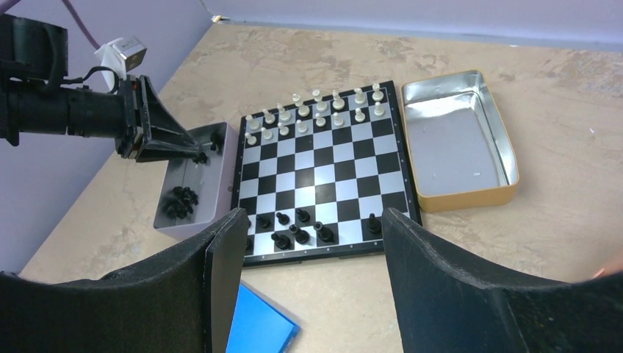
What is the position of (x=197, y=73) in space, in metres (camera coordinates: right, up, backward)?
(-0.277, 0.252, -0.738)

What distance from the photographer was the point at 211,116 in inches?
25.54

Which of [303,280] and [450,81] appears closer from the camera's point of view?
[303,280]

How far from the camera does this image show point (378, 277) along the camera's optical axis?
1.331ft

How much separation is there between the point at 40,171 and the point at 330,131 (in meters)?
0.574

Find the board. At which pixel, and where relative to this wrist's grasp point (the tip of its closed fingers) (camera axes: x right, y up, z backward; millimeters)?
(322, 158), offset (10, 51, -347)

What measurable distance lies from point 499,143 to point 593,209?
127 millimetres

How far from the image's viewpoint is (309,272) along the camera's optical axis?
0.436m

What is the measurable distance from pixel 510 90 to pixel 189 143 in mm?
476

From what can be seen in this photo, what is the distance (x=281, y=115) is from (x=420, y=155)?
0.247 meters

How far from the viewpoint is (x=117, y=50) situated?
1.354ft

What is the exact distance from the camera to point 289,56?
0.663 meters

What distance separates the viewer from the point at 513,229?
0.383 m

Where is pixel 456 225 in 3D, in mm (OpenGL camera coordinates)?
(178, -56, -406)

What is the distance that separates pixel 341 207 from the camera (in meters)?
0.448

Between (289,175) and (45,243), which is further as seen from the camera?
(45,243)

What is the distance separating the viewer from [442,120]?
48.1 cm

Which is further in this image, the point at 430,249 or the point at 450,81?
the point at 450,81
